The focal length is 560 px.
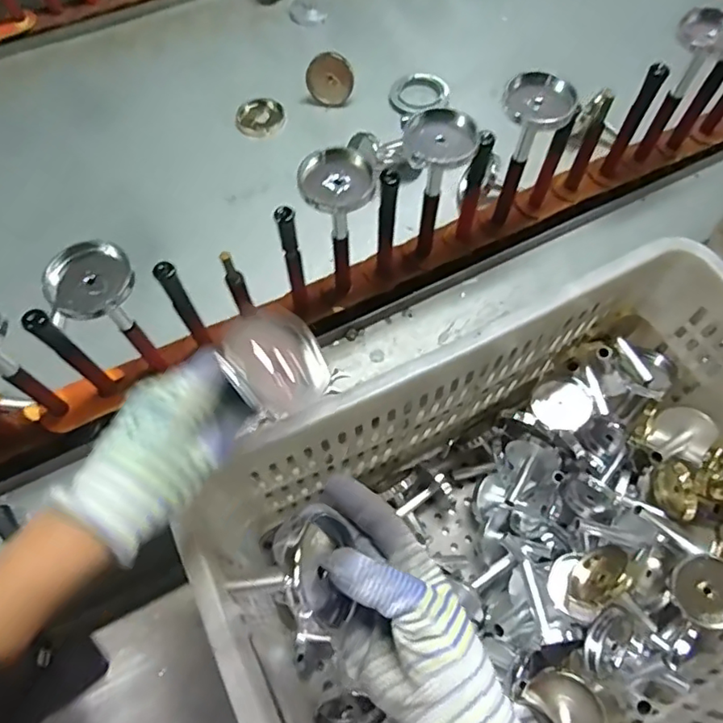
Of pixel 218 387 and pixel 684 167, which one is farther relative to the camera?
pixel 684 167

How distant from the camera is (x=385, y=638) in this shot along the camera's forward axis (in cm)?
32.8

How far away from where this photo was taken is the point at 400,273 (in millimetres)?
615

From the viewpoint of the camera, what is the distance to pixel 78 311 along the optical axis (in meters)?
0.42

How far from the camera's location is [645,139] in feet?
2.17

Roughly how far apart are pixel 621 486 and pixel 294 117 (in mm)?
615

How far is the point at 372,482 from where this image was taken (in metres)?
0.70

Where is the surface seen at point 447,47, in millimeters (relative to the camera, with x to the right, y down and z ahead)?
(127, -466, 833)

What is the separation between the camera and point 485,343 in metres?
0.48

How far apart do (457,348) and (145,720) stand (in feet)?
1.74

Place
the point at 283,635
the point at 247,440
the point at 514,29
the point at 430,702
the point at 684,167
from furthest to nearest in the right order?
the point at 514,29, the point at 684,167, the point at 283,635, the point at 247,440, the point at 430,702

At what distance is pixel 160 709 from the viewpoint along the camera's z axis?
617 millimetres

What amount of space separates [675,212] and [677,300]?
169 millimetres

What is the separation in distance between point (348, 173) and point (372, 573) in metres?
0.32

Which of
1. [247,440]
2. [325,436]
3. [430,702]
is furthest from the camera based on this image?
[325,436]

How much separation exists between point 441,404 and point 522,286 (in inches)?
7.26

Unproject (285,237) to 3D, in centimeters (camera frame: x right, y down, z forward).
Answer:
(-6.7, -10.8, 49.1)

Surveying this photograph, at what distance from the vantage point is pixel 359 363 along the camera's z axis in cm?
59.1

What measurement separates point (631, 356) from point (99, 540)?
0.52 metres

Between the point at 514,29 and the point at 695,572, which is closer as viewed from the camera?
the point at 695,572

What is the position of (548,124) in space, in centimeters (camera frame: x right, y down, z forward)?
(16.5, -20.9, 49.6)

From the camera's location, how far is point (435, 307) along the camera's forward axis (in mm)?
624
